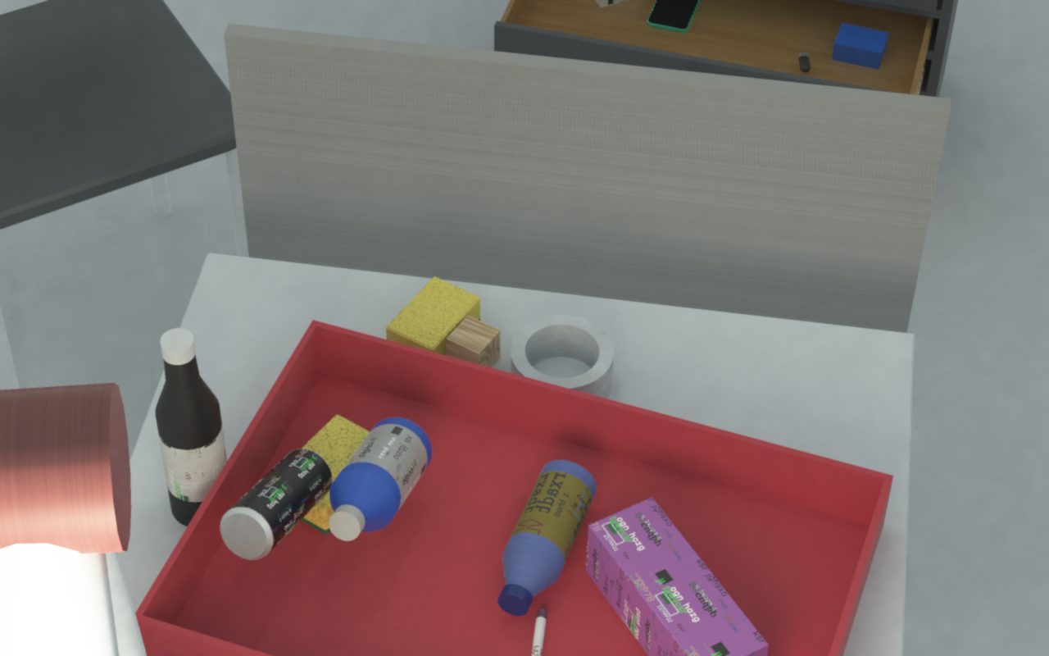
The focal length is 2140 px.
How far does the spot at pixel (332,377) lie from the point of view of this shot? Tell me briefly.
Roughly 2.21 metres from the viewpoint.
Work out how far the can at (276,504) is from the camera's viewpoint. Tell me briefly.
Maybe 1.94 metres.
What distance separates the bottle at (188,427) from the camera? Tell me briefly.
Approximately 1.97 metres.
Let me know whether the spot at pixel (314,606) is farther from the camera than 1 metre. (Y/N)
Y
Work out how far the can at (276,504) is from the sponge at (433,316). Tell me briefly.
approx 0.36 metres
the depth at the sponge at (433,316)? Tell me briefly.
2.22 metres from the camera.
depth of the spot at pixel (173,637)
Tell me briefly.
Around 1.90 metres.
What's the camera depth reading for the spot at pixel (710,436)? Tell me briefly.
2.07 metres from the camera.
